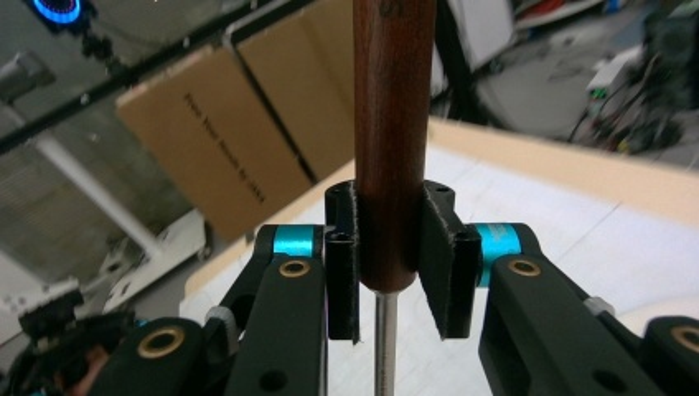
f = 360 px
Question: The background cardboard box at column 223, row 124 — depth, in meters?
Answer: That's 1.91 m.

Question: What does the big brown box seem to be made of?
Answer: Cardboard

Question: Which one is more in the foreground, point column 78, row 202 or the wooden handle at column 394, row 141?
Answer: Closer: the wooden handle at column 394, row 141

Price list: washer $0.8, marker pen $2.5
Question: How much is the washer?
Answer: $0.8

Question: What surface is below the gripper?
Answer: A white tabletop with a light wood-coloured edge

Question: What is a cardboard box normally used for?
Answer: It is used for packing, storing or shipping things.

